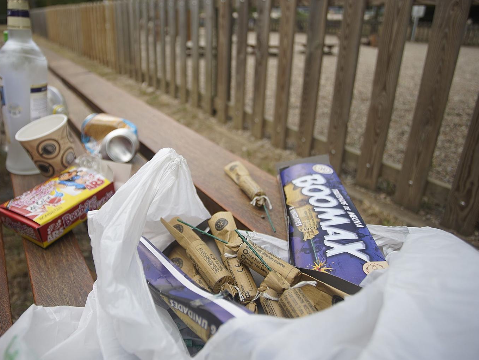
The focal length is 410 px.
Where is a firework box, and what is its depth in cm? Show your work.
Pixel: (326, 226)
Endpoints: (293, 161), (357, 289)
Span in pixels = √((357 - 293)² + (289 - 161)²) = 143 px
Real span ≈ 12.4 cm
Depth = focal length × real span / span in pixels = 410 × 12.4 / 143 = 35.6 cm
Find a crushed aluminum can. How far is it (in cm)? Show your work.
Pixel: (110, 137)
Endpoints: (81, 124), (137, 148)
Span in pixels = √((137 - 81)² + (148 - 124)²) = 61 px
Real span ≈ 8.1 cm
Depth = focal length × real span / span in pixels = 410 × 8.1 / 61 = 54.4 cm
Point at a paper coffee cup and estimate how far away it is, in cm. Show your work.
Pixel: (49, 143)
Endpoints: (33, 121), (65, 167)
Span in pixels = √((65 - 33)² + (167 - 121)²) = 56 px
Real span ≈ 6.4 cm
Depth = focal length × real span / span in pixels = 410 × 6.4 / 56 = 46.9 cm
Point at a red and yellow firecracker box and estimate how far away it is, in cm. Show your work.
Pixel: (55, 205)
Endpoints: (6, 226), (109, 181)
Span in pixels = √((109 - 6)² + (226 - 181)²) = 112 px
Real span ≈ 10.8 cm
Depth = focal length × real span / span in pixels = 410 × 10.8 / 112 = 39.5 cm
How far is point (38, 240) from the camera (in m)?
0.372
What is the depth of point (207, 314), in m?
0.259
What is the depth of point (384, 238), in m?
0.347
